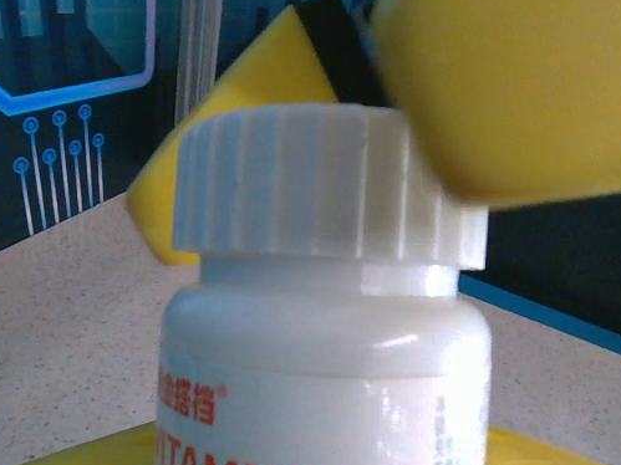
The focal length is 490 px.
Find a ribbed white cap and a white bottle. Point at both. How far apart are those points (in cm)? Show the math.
Ribbed white cap: pixel (294, 180), depth ≈ 4.7 cm
White bottle: pixel (324, 392), depth ≈ 4.5 cm
Offset in the image plane ≈ 2.0 cm
Depth offset = 4.7 − 4.5 = 0.2 cm
Total distance = √(offset in the image plane² + depth offset²) = √(2.0² + 0.2²) = 2.0 cm
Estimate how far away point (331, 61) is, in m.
0.11
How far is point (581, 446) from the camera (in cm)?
44.0
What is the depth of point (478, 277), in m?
0.67
